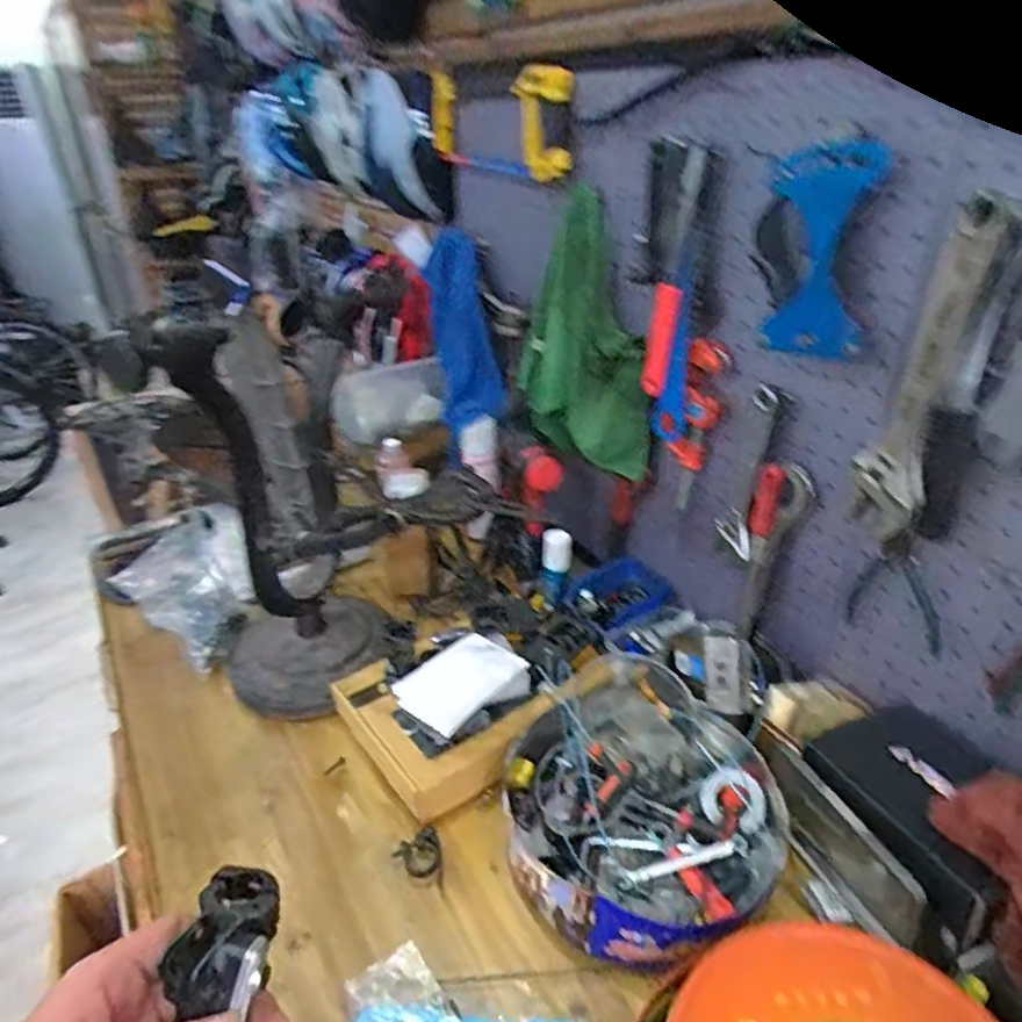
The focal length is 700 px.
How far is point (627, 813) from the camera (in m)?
0.736
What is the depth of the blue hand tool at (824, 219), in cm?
70.7
